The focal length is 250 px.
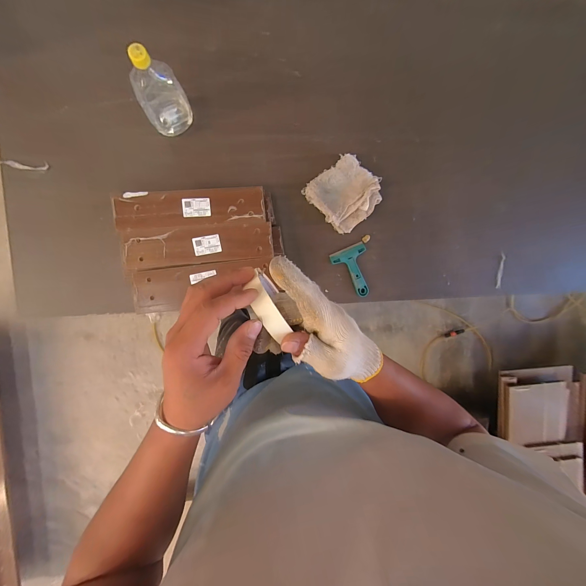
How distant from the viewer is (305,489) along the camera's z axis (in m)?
0.246

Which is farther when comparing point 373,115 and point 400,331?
point 400,331

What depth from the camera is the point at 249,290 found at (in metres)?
0.232

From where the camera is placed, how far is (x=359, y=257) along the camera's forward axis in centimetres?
69.1

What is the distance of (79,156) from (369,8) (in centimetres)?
89.7

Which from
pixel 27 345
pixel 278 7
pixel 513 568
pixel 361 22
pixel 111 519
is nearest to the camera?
pixel 513 568

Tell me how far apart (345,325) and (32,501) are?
74.98 inches

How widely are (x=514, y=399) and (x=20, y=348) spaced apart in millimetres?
2273

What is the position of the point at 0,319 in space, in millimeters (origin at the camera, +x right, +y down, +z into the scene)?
(-1342, 122, 1150)

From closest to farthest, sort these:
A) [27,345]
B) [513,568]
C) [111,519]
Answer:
1. [513,568]
2. [111,519]
3. [27,345]

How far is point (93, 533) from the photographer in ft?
0.859

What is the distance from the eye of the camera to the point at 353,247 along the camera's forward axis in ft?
2.261

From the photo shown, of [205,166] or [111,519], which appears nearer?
[111,519]

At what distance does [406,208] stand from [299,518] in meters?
0.701

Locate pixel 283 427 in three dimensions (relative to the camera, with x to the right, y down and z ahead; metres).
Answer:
(-0.012, 0.171, 0.320)

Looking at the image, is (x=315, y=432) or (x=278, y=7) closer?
(x=315, y=432)

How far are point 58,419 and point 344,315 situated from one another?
163.9 centimetres

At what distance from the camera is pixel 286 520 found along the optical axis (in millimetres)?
222

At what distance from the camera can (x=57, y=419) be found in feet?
3.997

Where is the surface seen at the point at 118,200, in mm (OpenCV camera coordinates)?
(-382, -203, 548)

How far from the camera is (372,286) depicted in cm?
70.5

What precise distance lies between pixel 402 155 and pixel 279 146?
31.8 centimetres

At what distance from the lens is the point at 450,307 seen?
1.407 m
